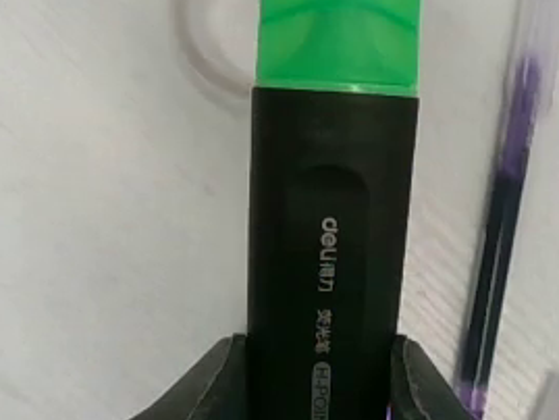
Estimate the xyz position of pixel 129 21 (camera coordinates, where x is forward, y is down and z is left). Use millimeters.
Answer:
(260, -57, 45)

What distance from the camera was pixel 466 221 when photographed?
248mm

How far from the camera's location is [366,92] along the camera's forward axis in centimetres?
13.3

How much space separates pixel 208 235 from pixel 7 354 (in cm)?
6.9

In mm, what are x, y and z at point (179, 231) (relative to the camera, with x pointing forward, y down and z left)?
(250, 7, 30)

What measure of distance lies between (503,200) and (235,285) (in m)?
0.09

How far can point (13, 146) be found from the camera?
25.5 cm

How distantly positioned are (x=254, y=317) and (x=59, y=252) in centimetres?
12.3

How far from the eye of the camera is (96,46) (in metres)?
0.26

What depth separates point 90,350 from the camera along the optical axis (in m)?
0.24

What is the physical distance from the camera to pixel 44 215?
25.2 centimetres

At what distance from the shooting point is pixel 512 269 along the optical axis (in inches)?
9.67

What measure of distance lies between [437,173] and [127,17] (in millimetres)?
107

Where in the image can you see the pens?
(510,206)

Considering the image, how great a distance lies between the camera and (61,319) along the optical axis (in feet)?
0.81

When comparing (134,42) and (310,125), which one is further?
(134,42)

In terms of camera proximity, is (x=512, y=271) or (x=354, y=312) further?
(x=512, y=271)
